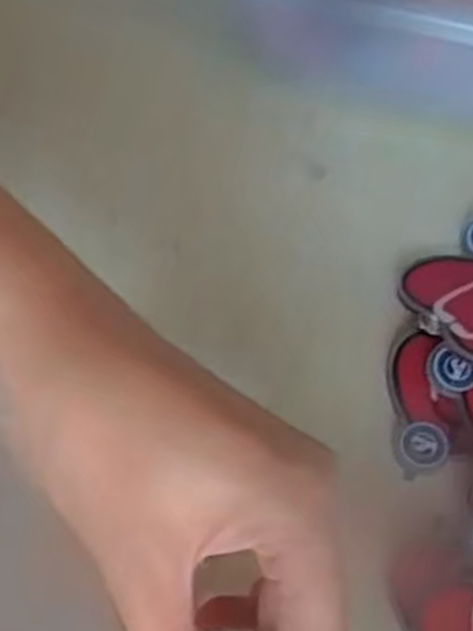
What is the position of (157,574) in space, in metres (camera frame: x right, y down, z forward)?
(-0.020, 0.065, 0.218)

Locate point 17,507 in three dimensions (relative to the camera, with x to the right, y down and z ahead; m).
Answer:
(-0.072, 0.062, 0.282)

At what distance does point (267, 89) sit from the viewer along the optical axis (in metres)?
0.362

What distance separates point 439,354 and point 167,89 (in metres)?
0.146

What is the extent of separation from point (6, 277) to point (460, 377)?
6.37 inches

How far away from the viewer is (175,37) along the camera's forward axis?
0.366 m

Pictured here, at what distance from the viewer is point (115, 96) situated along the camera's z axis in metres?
0.369

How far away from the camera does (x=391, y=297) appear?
0.333 meters

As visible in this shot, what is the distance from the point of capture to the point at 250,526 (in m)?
0.211

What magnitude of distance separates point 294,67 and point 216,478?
0.195m

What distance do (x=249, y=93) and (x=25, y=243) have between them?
152mm

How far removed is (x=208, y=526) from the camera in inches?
8.47

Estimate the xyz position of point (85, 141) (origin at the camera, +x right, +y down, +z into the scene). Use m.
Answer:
(-0.060, -0.066, 0.365)

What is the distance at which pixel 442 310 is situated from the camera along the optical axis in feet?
1.055

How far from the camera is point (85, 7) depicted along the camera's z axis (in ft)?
1.246

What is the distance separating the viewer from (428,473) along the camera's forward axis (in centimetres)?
30.5
